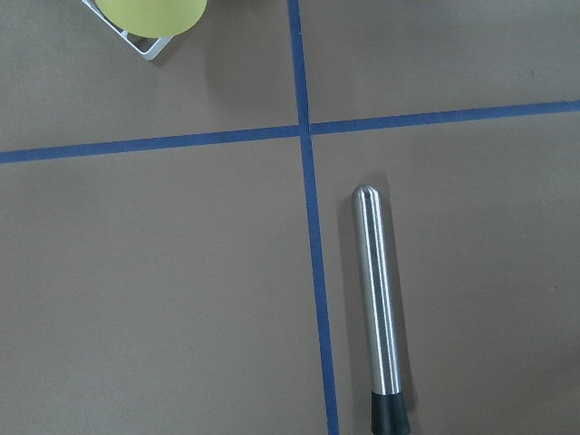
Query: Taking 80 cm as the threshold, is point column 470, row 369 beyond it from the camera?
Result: no
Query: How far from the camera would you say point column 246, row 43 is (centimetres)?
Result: I'd estimate 36.9 cm.
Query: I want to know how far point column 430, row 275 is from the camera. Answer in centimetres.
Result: About 37.0 cm from the camera.
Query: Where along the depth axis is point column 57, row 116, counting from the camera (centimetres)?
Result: The depth is 36.6 cm.
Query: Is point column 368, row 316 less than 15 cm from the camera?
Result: no
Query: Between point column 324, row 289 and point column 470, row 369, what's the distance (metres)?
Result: Somewhere around 0.147 m.
